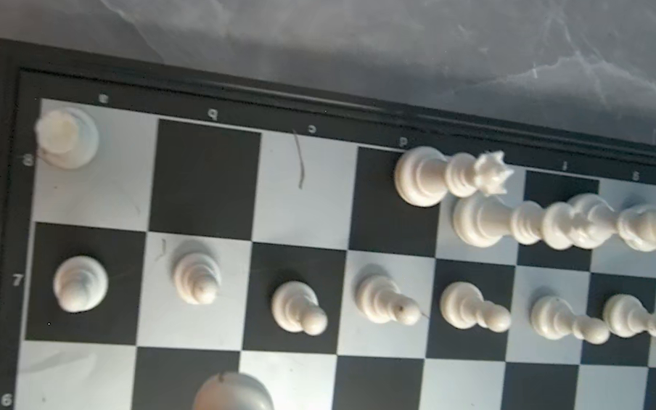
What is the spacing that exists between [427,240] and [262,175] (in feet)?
0.223

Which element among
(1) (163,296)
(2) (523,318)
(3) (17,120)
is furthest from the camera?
(2) (523,318)

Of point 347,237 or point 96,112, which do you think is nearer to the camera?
point 96,112

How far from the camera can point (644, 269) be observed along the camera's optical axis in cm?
23.5

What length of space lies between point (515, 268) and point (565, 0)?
0.381 ft

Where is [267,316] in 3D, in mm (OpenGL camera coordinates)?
(-22, -36, -169)

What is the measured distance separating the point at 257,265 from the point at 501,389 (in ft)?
0.363

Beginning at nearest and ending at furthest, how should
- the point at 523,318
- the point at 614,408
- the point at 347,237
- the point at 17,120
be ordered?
the point at 17,120 → the point at 347,237 → the point at 523,318 → the point at 614,408

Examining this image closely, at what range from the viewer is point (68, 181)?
0.142 metres

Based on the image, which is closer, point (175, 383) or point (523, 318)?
point (175, 383)

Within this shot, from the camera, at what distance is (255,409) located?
0.104m

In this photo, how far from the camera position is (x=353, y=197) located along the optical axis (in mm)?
180

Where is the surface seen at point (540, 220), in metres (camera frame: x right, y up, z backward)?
(0.063, -0.004, -0.166)

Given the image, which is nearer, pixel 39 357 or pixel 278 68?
pixel 39 357

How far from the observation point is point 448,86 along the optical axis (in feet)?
0.718

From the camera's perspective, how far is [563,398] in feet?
0.726

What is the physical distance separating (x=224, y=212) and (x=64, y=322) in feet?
0.201

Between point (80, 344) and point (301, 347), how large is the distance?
75mm

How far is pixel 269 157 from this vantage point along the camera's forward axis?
167 mm

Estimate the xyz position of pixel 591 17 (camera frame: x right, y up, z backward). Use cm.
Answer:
(11.4, 7.8, -24.6)

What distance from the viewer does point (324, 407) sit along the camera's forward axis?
7.06 inches

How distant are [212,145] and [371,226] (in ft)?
0.210

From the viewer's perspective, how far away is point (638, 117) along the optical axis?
0.850 feet
